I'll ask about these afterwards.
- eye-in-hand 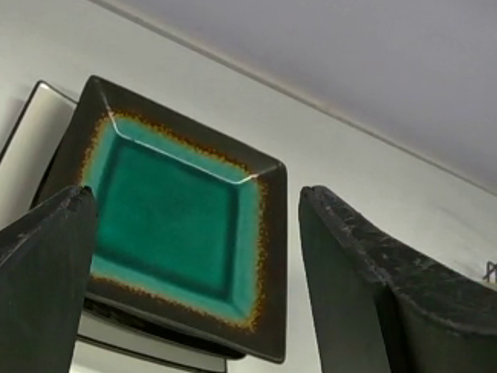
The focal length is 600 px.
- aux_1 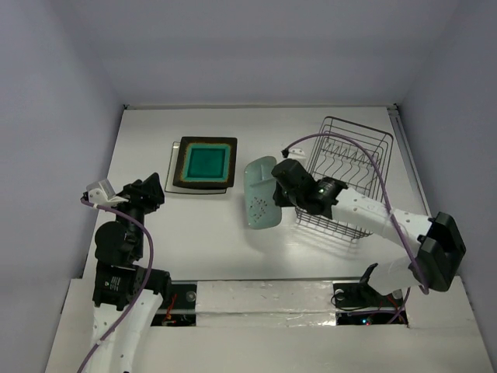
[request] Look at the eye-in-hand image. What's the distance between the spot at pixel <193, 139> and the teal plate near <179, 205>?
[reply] 68 mm
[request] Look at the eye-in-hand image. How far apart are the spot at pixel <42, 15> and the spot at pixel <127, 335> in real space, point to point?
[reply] 354 mm
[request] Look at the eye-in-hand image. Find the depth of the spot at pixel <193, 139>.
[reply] 521 mm
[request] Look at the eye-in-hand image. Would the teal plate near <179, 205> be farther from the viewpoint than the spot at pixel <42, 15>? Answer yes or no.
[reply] no
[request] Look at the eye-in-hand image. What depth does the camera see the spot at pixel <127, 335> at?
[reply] 432 mm
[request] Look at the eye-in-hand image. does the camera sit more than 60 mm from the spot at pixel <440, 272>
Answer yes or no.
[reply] yes
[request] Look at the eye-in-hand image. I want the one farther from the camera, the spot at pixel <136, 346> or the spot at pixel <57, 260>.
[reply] the spot at pixel <136, 346>
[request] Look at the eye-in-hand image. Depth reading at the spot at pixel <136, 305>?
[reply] 414 mm
